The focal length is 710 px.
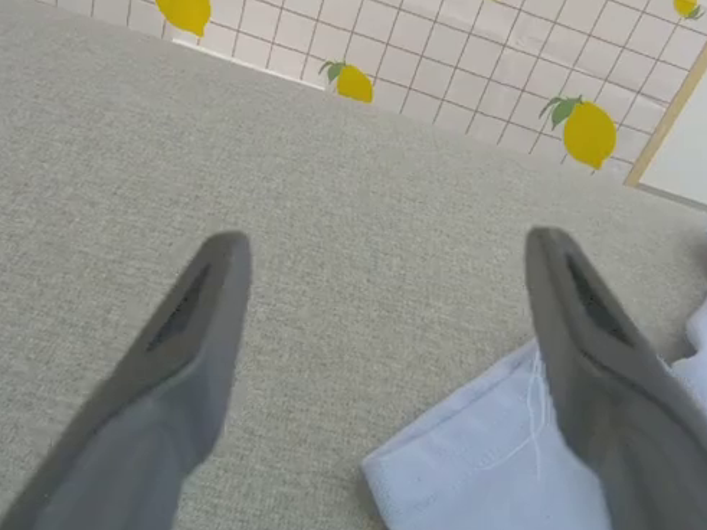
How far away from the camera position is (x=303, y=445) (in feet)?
0.747

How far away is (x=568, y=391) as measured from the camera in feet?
0.280

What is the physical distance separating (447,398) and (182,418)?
18.4 centimetres

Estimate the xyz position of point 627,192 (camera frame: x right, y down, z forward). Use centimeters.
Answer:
(18.4, -5.0, 46.8)

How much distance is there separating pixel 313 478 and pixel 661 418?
0.161m

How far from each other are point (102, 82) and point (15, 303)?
17.4 cm

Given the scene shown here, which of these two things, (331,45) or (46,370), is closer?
(46,370)

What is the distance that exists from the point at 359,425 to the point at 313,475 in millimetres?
25

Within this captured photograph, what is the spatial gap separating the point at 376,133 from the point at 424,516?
0.254m

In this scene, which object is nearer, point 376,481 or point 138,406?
point 138,406

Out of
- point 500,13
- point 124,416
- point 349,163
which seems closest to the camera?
point 124,416

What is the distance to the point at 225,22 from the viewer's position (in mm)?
939

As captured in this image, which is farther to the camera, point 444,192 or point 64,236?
point 444,192

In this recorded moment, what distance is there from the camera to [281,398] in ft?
0.782

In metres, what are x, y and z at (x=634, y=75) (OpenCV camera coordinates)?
(0.381, -0.258, 0.928)

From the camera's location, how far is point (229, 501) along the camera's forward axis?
208 millimetres

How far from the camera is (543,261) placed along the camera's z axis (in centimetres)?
9.8

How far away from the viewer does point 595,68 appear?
0.927 metres

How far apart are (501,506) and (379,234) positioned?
0.447 feet

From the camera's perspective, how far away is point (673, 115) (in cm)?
95.3

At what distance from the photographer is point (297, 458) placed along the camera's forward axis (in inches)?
8.83

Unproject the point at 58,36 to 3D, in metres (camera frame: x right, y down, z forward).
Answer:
(-0.175, -0.136, 0.406)

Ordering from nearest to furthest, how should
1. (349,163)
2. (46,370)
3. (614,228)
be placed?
(46,370) < (349,163) < (614,228)
